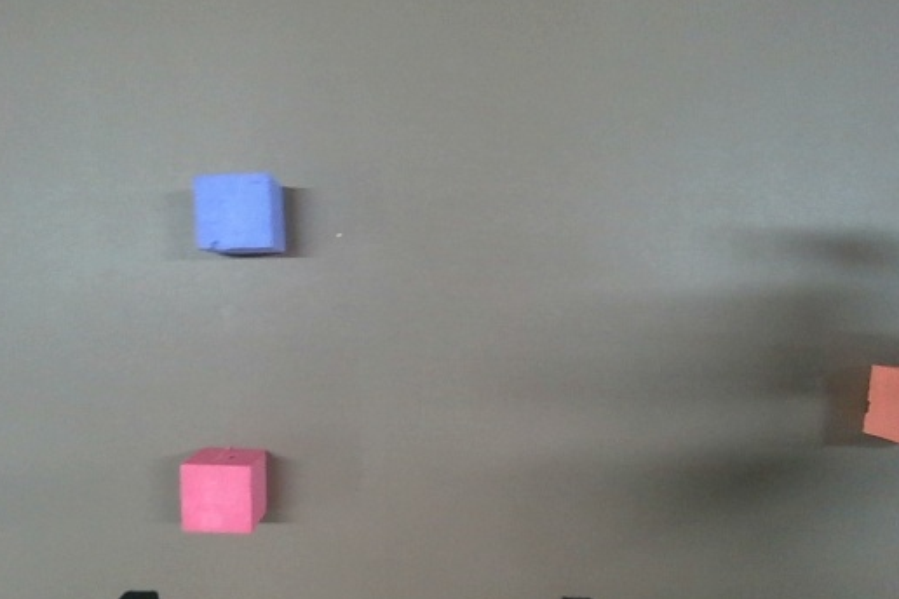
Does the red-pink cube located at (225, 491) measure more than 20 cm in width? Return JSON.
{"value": false}
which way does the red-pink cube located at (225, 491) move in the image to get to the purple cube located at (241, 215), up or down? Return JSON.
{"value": "up"}
